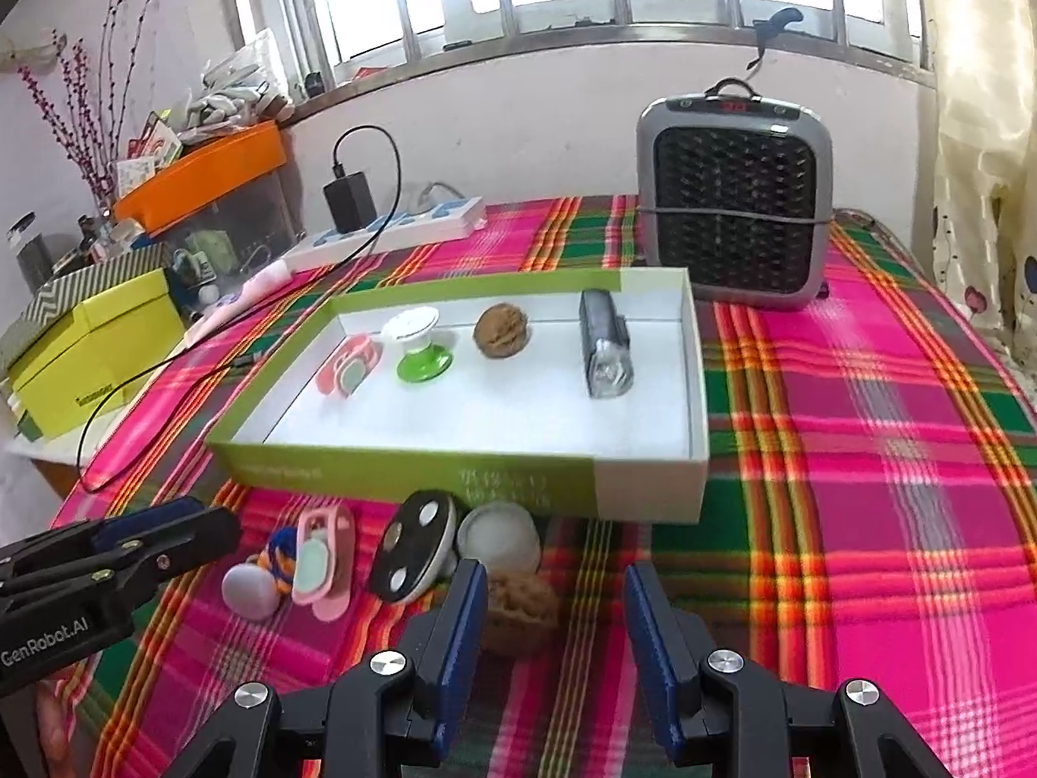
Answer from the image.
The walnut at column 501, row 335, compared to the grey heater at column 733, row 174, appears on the left side in the image.
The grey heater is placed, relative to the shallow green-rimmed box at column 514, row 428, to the right in this shot.
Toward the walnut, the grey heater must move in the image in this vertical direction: down.
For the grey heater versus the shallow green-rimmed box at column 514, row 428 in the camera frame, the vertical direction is up.
